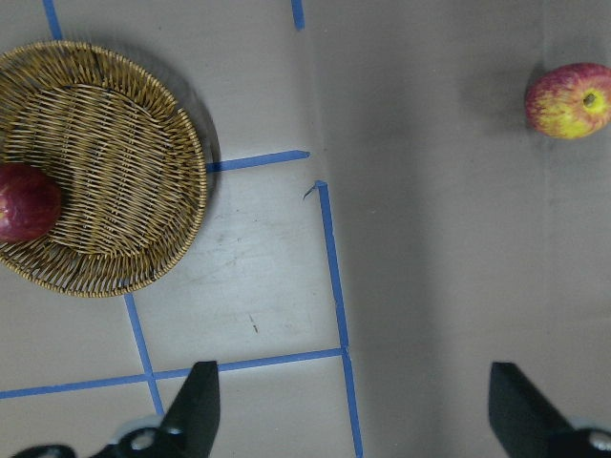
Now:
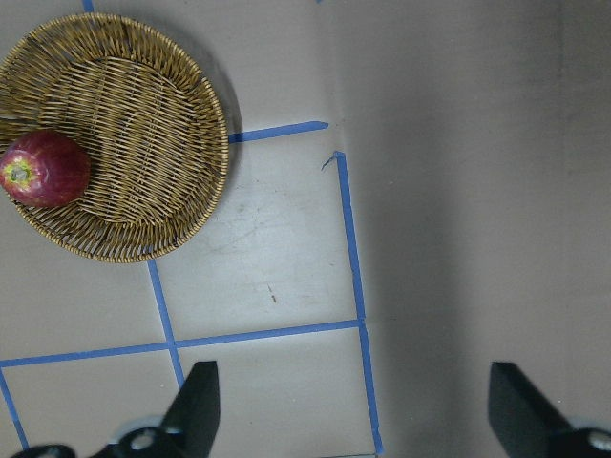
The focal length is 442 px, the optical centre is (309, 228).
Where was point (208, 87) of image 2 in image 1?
[185, 118]
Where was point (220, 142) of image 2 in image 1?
[197, 174]
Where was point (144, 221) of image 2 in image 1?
[119, 252]
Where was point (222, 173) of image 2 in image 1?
[201, 205]
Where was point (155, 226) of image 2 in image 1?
[130, 257]
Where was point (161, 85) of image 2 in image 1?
[135, 113]
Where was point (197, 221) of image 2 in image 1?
[174, 254]
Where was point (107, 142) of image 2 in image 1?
[78, 172]
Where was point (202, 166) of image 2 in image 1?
[180, 196]
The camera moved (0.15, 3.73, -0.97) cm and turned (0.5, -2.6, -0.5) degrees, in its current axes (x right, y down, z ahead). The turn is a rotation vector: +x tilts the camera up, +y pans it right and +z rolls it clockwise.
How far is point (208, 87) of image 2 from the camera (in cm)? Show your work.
Same point in image 1: (185, 118)
Lens distortion: small
Without the rotation = (185, 118) rotated by (-0.5, 2.6, 0.5) degrees = (208, 122)
Parallax in y = 122 − 87 = 35 px
Pixels from centre = 122 − 228 = -106 px
Depth = (focal length × move down − pixels from centre × move ahead) / parallax = (442 × 3.73 − (-106) × (-0.97)) / 35 = (1648.66 − 102.82) / 35 = 1545.84 / 35 = 44.2 cm
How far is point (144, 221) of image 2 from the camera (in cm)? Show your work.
Same point in image 1: (119, 252)
Lens distortion: small
Without the rotation = (119, 252) rotated by (-0.5, 2.6, 0.5) degrees = (142, 254)
Parallax in y = 254 − 221 = 33 px
Pixels from centre = 254 − 228 = 26 px
Depth = (focal length × move down − pixels from centre × move ahead) / parallax = (442 × 3.73 − 26 × (-0.97)) / 33 = (1648.66 − (-25.22)) / 33 = 1673.88 / 33 = 50.7 cm
